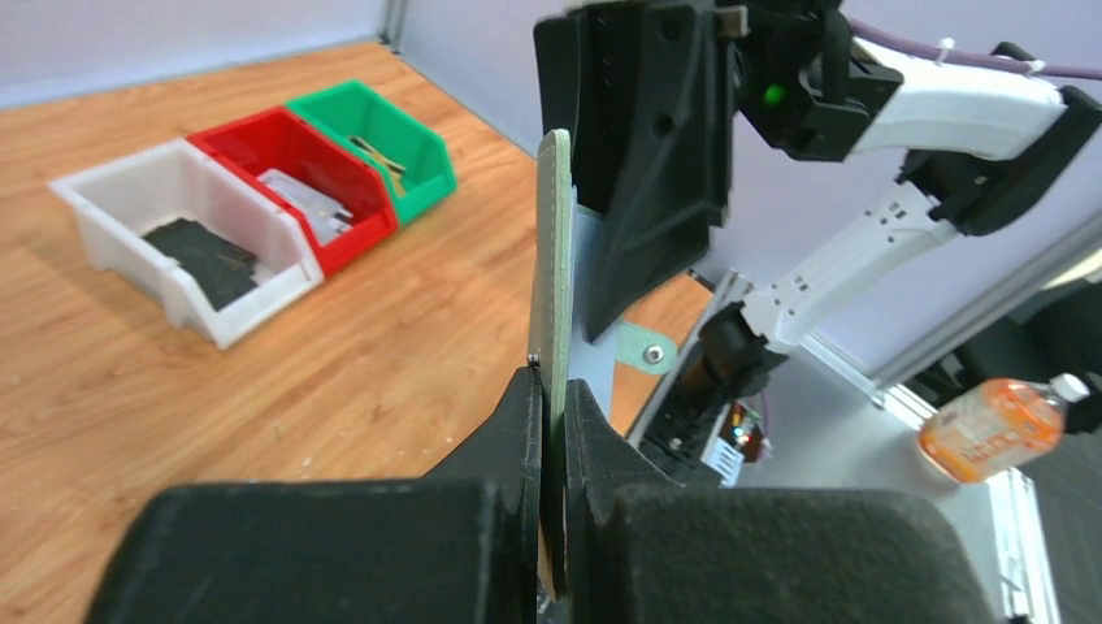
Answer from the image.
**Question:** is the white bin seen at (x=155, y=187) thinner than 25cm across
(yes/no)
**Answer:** yes

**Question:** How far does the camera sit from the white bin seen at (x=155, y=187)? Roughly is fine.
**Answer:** 52cm or so.

